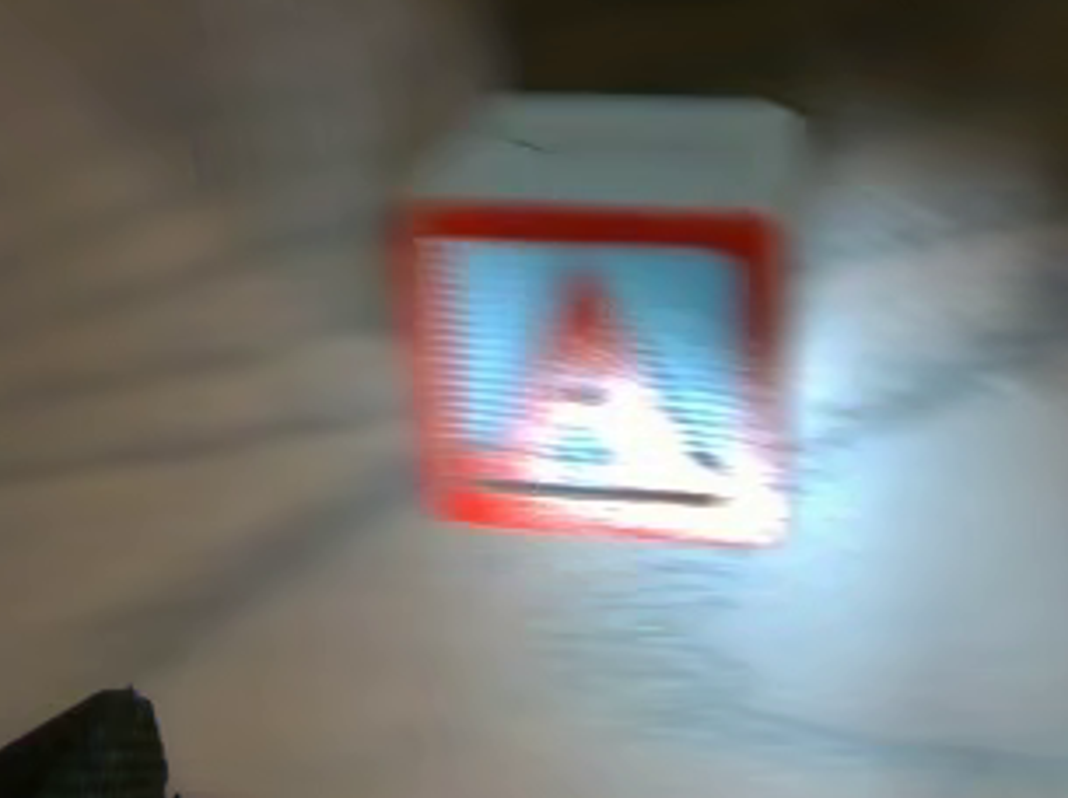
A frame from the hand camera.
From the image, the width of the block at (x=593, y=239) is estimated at 3.0 cm.
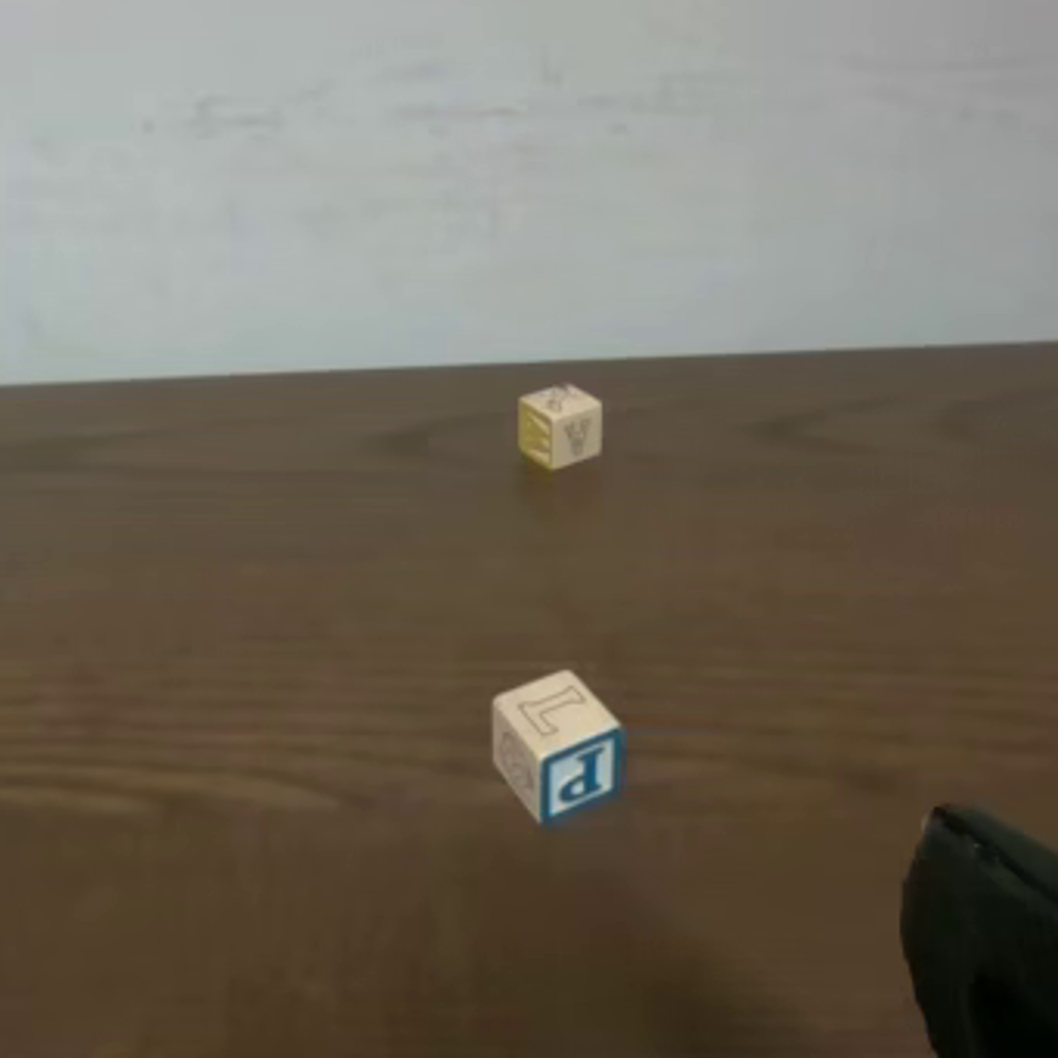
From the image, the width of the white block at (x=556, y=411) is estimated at 4.0 cm.
